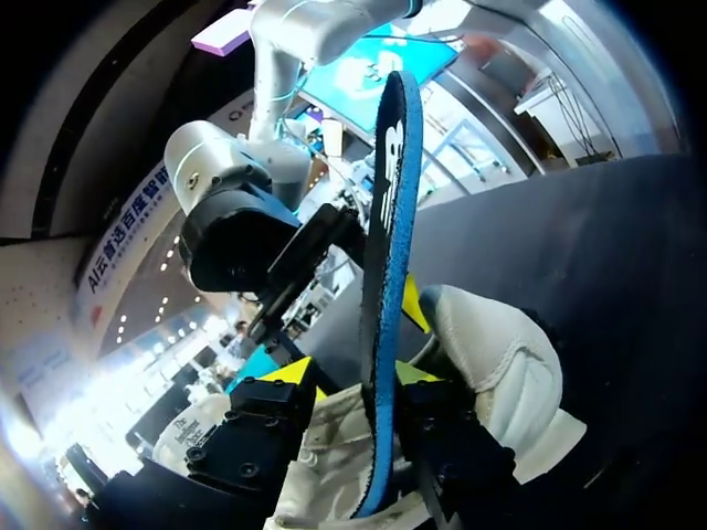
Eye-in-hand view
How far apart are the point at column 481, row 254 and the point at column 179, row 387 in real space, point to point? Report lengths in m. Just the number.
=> 6.63
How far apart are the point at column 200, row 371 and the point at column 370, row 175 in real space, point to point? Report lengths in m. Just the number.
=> 5.68
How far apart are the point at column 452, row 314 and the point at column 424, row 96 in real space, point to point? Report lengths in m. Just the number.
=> 3.61
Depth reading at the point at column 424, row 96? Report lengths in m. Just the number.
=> 2.52
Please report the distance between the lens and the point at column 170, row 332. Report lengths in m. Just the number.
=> 4.93
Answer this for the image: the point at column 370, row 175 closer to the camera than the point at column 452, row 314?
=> No
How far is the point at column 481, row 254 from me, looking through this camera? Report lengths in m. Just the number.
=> 0.29
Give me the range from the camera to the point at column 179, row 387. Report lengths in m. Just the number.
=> 4.13
